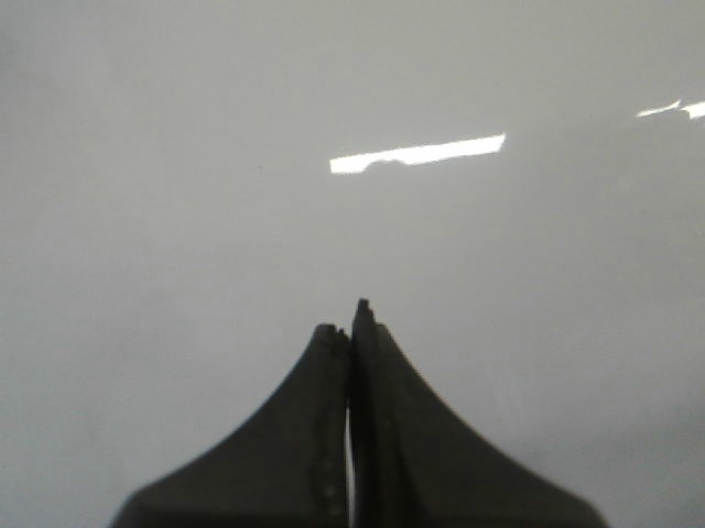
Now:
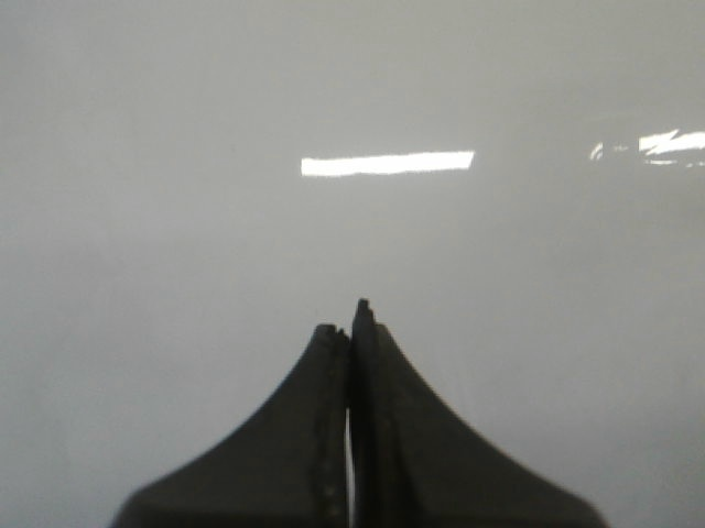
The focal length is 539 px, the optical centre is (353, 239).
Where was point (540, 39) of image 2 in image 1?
[564, 28]
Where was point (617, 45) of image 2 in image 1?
[646, 27]
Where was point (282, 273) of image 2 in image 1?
[317, 287]
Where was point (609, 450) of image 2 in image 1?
[666, 446]
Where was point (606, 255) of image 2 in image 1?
[649, 246]
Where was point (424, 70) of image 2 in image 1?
[446, 72]
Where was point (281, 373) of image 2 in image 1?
hidden
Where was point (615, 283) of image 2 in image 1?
[661, 273]
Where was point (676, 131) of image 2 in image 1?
out of view
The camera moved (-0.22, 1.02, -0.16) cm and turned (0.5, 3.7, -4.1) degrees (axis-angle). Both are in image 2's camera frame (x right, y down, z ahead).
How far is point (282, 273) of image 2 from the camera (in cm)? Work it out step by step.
In image 1: (317, 287)
Lens distortion: small
With the camera's turn undone = (317, 287) rotated by (-0.5, -3.7, 4.1) degrees = (278, 288)
Disparity in y = 288 - 273 = 15 px
Pixels from centre = 288 - 239 = 49 px
Depth = (focal length × move down - pixels from centre × move ahead) / disparity = (539 × 1.02 - 49 × (-0.16)) / 15 = (549.78 - (-7.84)) / 15 = 557.62 / 15 = 37.2 cm
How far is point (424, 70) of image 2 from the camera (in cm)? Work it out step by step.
In image 1: (446, 72)
Lens distortion: small
With the camera's turn undone = (446, 72) rotated by (-0.5, -3.7, 4.1) degrees = (422, 84)
Disparity in y = 84 - 70 = 14 px
Pixels from centre = 84 - 239 = -155 px
Depth = (focal length × move down - pixels from centre × move ahead) / disparity = (539 × 1.02 - (-155) × (-0.16)) / 14 = (549.78 - 24.8) / 14 = 524.98 / 14 = 37.5 cm
